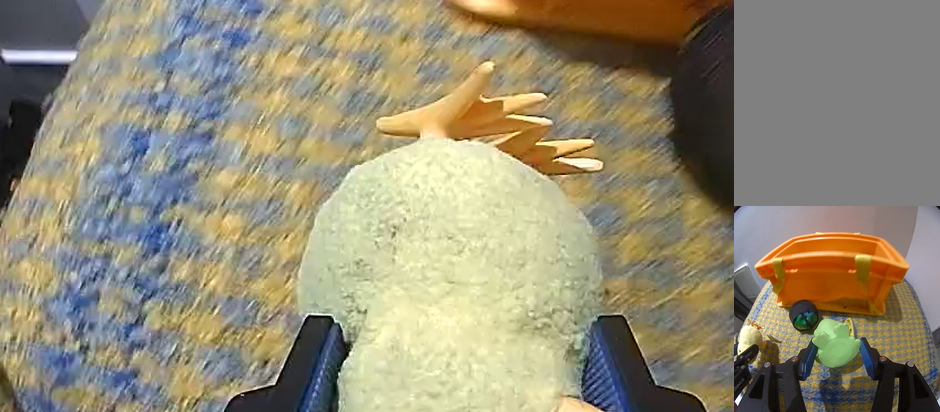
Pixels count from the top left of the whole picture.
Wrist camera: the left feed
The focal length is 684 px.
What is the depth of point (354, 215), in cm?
11.1
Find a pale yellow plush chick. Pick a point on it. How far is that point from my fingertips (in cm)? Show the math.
Where the fingertips would meet: at (467, 338), depth: about 13.1 cm
Pale yellow plush chick: at (454, 331), depth: about 9.5 cm
Forward = object depth - fingertip depth = 9.5 - 13.1 = -3.6 cm
Right of the fingertips: about -0.2 cm
Down from the fingertips: about -1.1 cm
Straight-line distance = sqrt(forward^2 + right^2 + down^2) = sqrt((-3.6)^2 + (-0.2)^2 + (-1.1)^2) = 3.8 cm
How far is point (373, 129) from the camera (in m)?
0.21
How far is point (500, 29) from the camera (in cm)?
23.6
